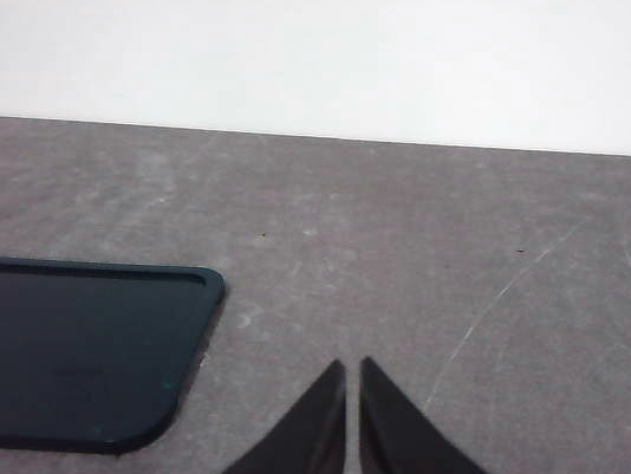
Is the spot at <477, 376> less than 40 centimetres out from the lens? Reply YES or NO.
YES.
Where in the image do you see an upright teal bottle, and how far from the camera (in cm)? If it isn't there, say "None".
None
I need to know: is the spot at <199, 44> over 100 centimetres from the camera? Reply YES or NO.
NO.
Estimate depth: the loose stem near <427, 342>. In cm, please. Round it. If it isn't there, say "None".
None
